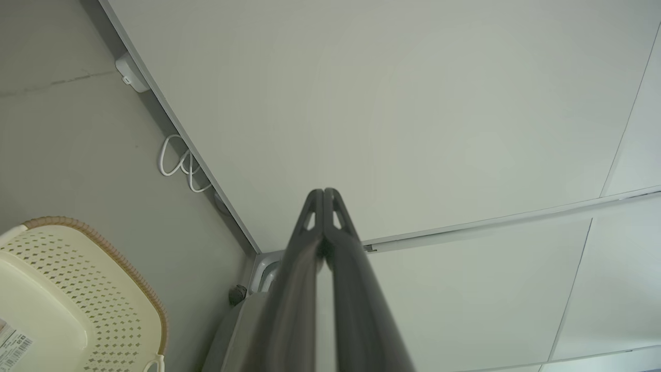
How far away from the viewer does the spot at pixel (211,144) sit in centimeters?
That's 71.9cm.
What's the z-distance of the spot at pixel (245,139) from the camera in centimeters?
I'd say 70.9cm.
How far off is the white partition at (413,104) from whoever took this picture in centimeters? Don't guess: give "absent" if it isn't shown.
Depth: 64.5cm.
